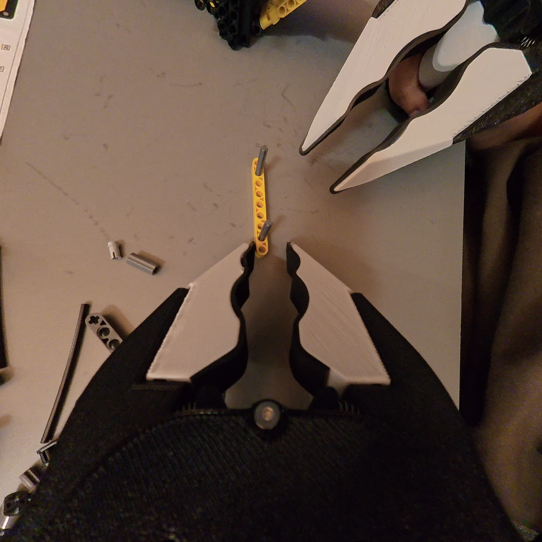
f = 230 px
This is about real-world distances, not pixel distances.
Prompt: How far from the spot at pixel (x=489, y=447) is the spot at pixel (x=9, y=68)? A rough figure will do.
Response: 16 inches.

Prompt: How far from the spot at pixel (x=435, y=223) is the spot at pixel (x=115, y=31)? A rough figure will do.
Response: 11 inches.

Prompt: How far from the spot at pixel (x=185, y=157) is the spot at pixel (x=432, y=178)? A rough figure will do.
Response: 8 inches.

Prompt: What depth would a depth sensor at the camera report for the spot at pixel (x=435, y=223)? A rough figure will do.
Response: 8 inches.

Prompt: Would you say the spot at pixel (x=185, y=157) or the spot at pixel (x=432, y=178) is farther from the camera?
Response: The spot at pixel (x=432, y=178).

Prompt: Estimate depth: the spot at pixel (x=376, y=221). A rough figure will do.
Response: 7 inches.

Prompt: Work out which of the spot at pixel (x=115, y=31) and the spot at pixel (x=9, y=68) is closer to the camera.
Response: The spot at pixel (x=9, y=68).

Prompt: Let me know the depth of the spot at pixel (x=489, y=447). A rough figure will do.
Response: 6 inches.

